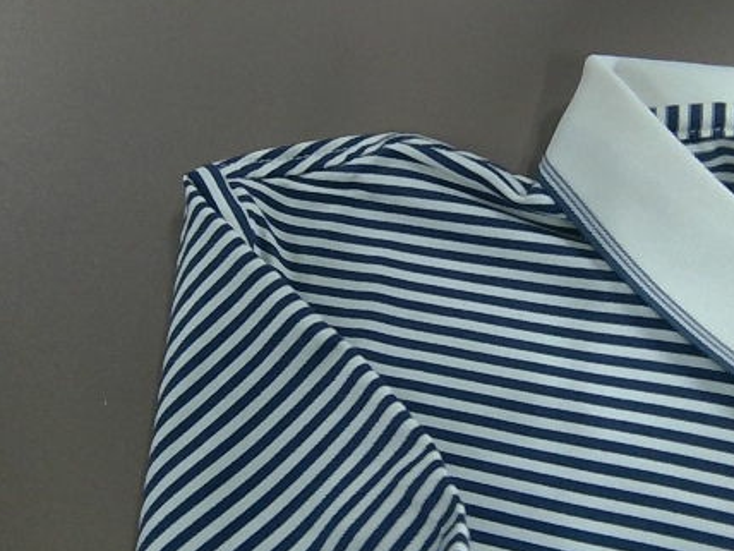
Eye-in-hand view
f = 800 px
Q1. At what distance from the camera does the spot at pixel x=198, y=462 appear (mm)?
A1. Its depth is about 228 mm.

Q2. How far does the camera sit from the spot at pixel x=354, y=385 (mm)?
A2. I'd say 225 mm.

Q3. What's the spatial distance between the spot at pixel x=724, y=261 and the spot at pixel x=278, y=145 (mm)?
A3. I'd say 147 mm.

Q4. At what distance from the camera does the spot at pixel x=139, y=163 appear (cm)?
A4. Looks like 27.6 cm.

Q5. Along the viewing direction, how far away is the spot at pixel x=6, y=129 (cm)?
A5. The camera is 28.6 cm from the spot at pixel x=6, y=129.

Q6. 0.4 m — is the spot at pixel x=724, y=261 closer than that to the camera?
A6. yes

